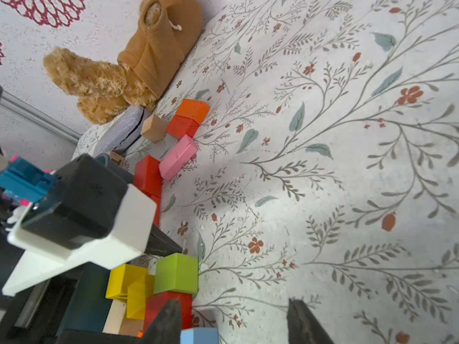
shift to point the fingers at the blue block: 2.9cm left, 10.1cm down
gripper approach offset of the blue block: 5.1cm
